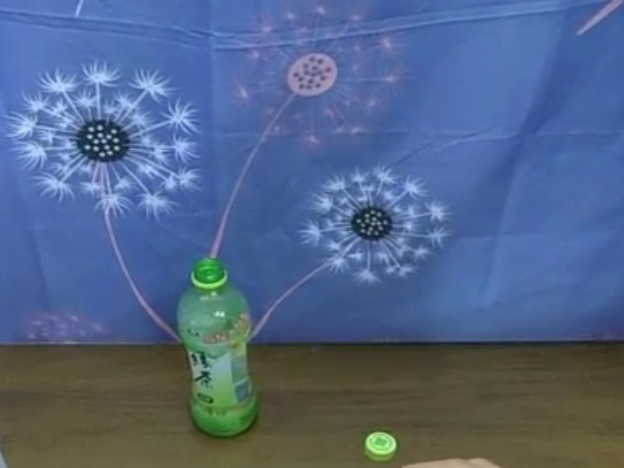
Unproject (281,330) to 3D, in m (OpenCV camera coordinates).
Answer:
(-0.034, 0.118, 0.815)

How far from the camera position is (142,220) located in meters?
0.736

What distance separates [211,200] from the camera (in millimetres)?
713

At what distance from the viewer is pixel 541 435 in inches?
28.91

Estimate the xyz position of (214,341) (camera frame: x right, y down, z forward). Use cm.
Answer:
(-8.6, 10.5, 64.8)

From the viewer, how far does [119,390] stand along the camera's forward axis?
777 mm

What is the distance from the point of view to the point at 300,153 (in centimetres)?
68.9

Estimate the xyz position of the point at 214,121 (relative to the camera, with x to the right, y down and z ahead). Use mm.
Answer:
(-86, -108, 661)

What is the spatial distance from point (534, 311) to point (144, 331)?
0.429 metres

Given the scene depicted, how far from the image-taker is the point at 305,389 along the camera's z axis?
0.792 m

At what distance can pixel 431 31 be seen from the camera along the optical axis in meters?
0.624

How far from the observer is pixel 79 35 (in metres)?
0.619

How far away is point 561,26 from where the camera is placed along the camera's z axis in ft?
2.042
